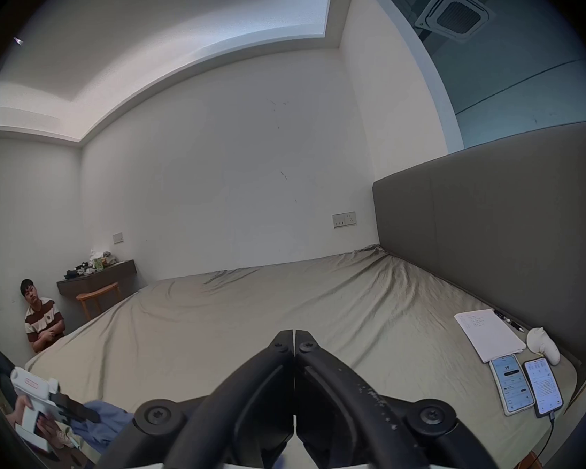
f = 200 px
What depth would a depth sensor at the camera report for point (x=426, y=182) (feet)?
Answer:
2.3 feet
What's the depth of point (x=282, y=270) in this frame (feet)?
Answer:
4.3 feet
Measured from the camera, is point (x=456, y=270) farther than point (x=123, y=262)? (yes/no)
Answer:
no
How far does point (x=162, y=294) sit from point (x=123, y=262) (feet)?
Answer:
2.7 feet
